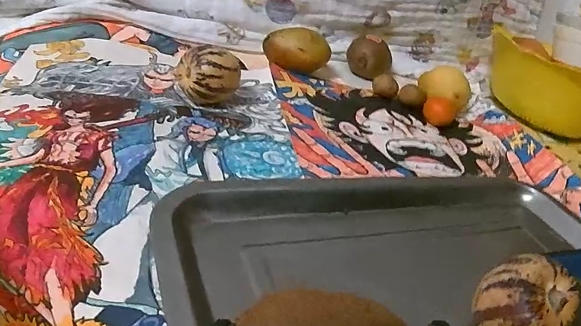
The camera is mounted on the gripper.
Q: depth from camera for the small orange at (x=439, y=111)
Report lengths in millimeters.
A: 451 millimeters.
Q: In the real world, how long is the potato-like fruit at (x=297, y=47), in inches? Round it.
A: Best guess, 3 inches.
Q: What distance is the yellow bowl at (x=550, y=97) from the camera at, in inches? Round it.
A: The depth is 20 inches.
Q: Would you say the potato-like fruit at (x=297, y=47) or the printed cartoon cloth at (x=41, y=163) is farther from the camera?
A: The potato-like fruit is the farther one.
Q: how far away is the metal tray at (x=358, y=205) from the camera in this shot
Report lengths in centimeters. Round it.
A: 29 centimeters or so.
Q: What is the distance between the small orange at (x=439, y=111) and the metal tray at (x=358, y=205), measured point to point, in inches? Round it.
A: approx 8 inches
